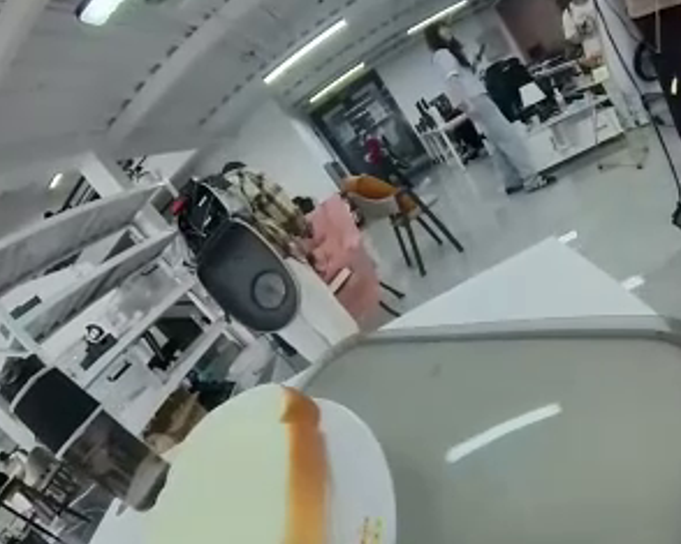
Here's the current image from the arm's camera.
**How far from the camera would you say the surface at column 276, row 170 is in feet?**
20.4ft

**So how far away from us is the surface at column 524, row 528 in this picture in feet?**
0.4ft

**closer to camera: the surface at column 93, row 522 or the surface at column 450, row 75?**
the surface at column 93, row 522

**does the surface at column 473, row 135 exceed 28ft in distance from the camera
(yes/no)**
no

**Camera-wise, the surface at column 513, row 528 or the surface at column 288, row 306, which is closer?**
the surface at column 513, row 528

